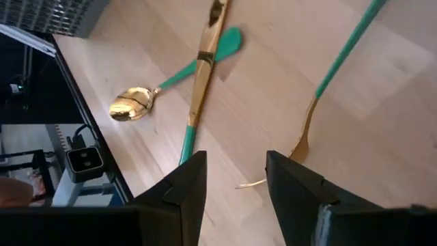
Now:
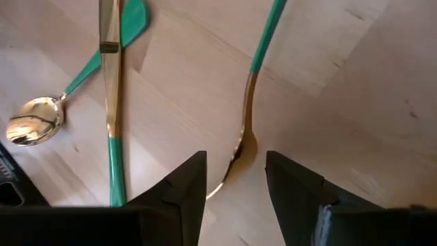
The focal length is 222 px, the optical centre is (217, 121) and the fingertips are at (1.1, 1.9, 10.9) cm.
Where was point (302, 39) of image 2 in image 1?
[357, 78]
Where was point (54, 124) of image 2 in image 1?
[146, 107]
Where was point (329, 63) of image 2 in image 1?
[375, 98]
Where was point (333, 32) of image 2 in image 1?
[382, 77]
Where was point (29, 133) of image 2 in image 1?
[130, 110]
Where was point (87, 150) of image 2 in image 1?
[164, 132]
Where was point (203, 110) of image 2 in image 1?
[270, 117]
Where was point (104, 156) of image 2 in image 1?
[177, 139]
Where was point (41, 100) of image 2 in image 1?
[141, 89]
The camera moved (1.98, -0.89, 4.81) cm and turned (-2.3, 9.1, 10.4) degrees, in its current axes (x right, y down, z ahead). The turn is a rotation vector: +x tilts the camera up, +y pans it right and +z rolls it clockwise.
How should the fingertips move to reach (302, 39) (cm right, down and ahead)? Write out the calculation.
Match in image 1: (357, 78)
Lens distortion: small
Corrected for the turn = (357, 78) rotated by (2.3, -9.1, -10.4) degrees = (303, 53)
Disparity in y = 53 - 39 = 14 px
Pixels from centre = 53 - 121 = -68 px
Depth = (focal length × move down - pixels from centre × move ahead) / disparity = (222 × (-0.89) - (-68) × 4.81) / 14 = (-197.58 - (-327.08)) / 14 = 129.5 / 14 = 9.2 cm
Right of the camera = (x - centre x) × depth / focal length = (302 - 217) × 9.2 / 222 = 3.5 cm
Down from the camera = (y - centre y) × depth / focal length = (39 - 121) × 9.2 / 222 = -3.4 cm
Offset = (right, down, depth) - fingertips = (3.5, -3.4, 9.2) - (1.1, 1.9, 10.9) = (2.4, -5.3, -1.7) cm
Would closing now pinch that exact spot? no
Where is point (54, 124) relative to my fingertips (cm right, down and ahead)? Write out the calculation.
Match in image 1: (146, 107)
Lens distortion: small
Corrected for the turn = (146, 107) rotated by (2.3, -9.1, -10.4) degrees = (102, 114)
Disparity in x = 102 - 54 = 48 px
Pixels from centre = 102 - 217 = -115 px
Depth = (focal length × move right - pixels from centre × move ahead) / disparity = (222 × 1.98 - (-115) × 4.81) / 48 = (439.56 - (-553.15)) / 48 = 992.71 / 48 = 20.7 cm
Right of the camera ≈ -15.4 cm
Down from the camera ≈ 0.2 cm
Offset = (right, down, depth) - fingertips = (-15.4, 0.2, 20.7) - (1.1, 1.9, 10.9) = (-16.5, -1.7, 9.8) cm
Would closing now pinch that exact spot? no
